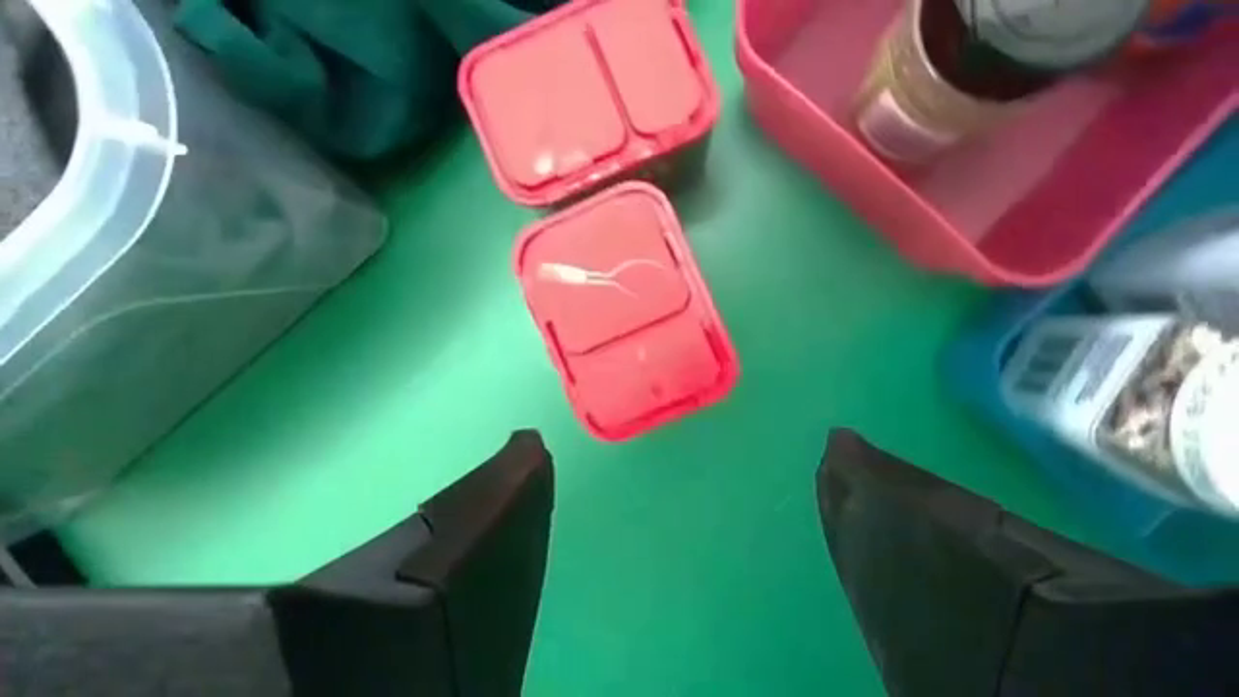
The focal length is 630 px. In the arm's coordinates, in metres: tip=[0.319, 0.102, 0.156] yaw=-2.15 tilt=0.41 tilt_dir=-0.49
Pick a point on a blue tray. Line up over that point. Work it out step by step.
Blue tray: pixel (1176, 541)
Going straight down, the gripper lands at: (666, 421)
Gap right in the picture: about 0.189 m
Gap up in the picture: about -0.045 m
Picture right, in the arm's axes = (cos(yaw), sin(yaw)) = (cos(-2.15), sin(-2.15)) = (-0.547, -0.837)
Picture up, in the arm's axes = (-sin(yaw), cos(yaw)) = (0.837, -0.547)
Move = gap right * picture right + gap up * picture up = 0.189 * (-0.547, -0.837) + (-0.045) * (0.837, -0.547) = (-0.141, -0.134) m
Target = tip + move = (0.319, 0.102) + (-0.141, -0.134) = (0.178, -0.032) m
Distance to move = sqrt((-0.141)^2 + (-0.134)^2) = 0.195 m
Lined up to begin with (within 0.02 m)? 0.195 >= 0.02, so no
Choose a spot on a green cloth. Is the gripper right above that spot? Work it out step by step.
Green cloth: pixel (341, 64)
Going straight down, the gripper lands at: (666, 421)
Gap right in the picture: about -0.105 m
Gap up in the picture: about 0.120 m
Picture right, in the arm's axes = (cos(yaw), sin(yaw)) = (cos(-2.15), sin(-2.15)) = (-0.547, -0.837)
Picture up, in the arm's axes = (-sin(yaw), cos(yaw)) = (0.837, -0.547)
Move = gap right * picture right + gap up * picture up = -0.105 * (-0.547, -0.837) + 0.120 * (0.837, -0.547) = (0.158, 0.022) m
Target = tip + move = (0.319, 0.102) + (0.158, 0.022) = (0.477, 0.124) m
Distance to move = sqrt(0.158^2 + 0.022^2) = 0.160 m
Lined up (within 0.02 m)? 0.160 >= 0.02, so no
